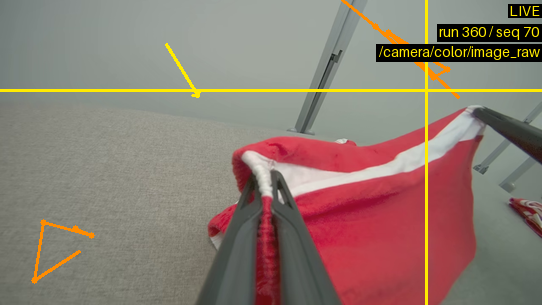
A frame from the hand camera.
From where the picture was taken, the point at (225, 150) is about 28.8 centimetres away.
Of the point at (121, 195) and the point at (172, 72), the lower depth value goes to the point at (121, 195).
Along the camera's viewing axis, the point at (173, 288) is 14.0 centimetres out.
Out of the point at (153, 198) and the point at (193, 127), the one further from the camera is the point at (193, 127).
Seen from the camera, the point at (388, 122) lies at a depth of 77.8 centimetres.
